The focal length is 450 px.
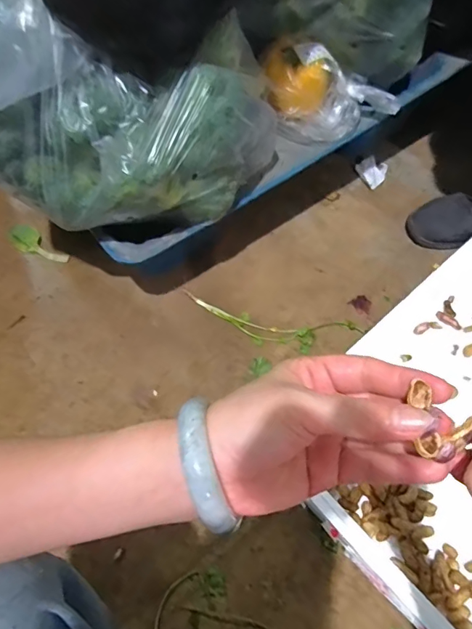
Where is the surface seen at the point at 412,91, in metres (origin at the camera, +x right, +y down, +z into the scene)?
(0.306, -0.385, 0.775)

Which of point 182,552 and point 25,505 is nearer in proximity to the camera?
point 25,505

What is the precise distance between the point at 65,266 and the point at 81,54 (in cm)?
37.4

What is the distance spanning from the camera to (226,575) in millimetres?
575

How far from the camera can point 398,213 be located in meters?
0.850

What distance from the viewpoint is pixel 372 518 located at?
0.569 metres

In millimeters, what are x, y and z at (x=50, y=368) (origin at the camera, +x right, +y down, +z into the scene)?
(-292, 85, 706)

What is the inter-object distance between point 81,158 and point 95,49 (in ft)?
0.399

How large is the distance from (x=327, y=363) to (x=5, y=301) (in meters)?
0.667

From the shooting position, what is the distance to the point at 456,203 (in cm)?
81.0

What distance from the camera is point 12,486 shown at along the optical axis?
0.718 ft

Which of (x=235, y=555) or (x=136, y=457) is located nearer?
(x=136, y=457)

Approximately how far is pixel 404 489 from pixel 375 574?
0.367ft

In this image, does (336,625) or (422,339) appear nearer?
(336,625)

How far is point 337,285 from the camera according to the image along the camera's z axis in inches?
30.62

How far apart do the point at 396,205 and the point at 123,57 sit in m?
0.570

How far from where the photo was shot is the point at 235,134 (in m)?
0.570

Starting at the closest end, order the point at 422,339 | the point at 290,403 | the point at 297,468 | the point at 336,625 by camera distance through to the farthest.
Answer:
the point at 290,403, the point at 297,468, the point at 336,625, the point at 422,339

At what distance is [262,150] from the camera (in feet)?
2.173

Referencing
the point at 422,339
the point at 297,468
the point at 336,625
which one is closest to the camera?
the point at 297,468

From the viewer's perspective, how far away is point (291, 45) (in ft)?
2.196

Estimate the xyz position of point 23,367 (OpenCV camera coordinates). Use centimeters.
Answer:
(-33.1, 8.3, 69.8)

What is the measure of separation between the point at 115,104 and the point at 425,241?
0.576 meters
